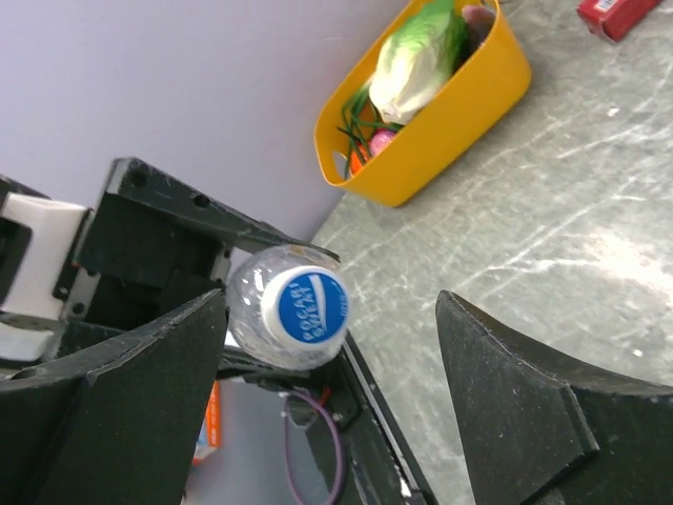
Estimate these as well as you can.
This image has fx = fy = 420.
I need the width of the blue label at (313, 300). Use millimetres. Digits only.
25

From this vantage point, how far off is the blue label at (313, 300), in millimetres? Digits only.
148

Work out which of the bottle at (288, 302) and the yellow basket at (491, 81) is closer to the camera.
bottle

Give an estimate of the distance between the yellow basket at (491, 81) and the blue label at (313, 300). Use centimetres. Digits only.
45.2

